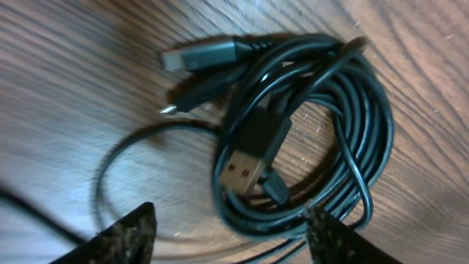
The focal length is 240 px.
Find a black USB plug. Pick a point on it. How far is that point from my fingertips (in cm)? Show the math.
Where the fingertips would meet: at (232, 216), depth ≈ 9.5 cm
Black USB plug: at (266, 127), depth ≈ 10.4 cm
Ahead = object depth − fingertip depth = 10.4 − 9.5 = 0.9 cm
Right of the fingertips ≈ 1.5 cm
Down from the fingertips ≈ -3.6 cm
Straight-line distance = √(ahead² + right² + down²) = √(0.9² + 1.5² + (-3.6)²) = 4.0 cm
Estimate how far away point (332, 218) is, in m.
0.079
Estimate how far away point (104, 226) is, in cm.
12.5
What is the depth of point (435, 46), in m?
0.132
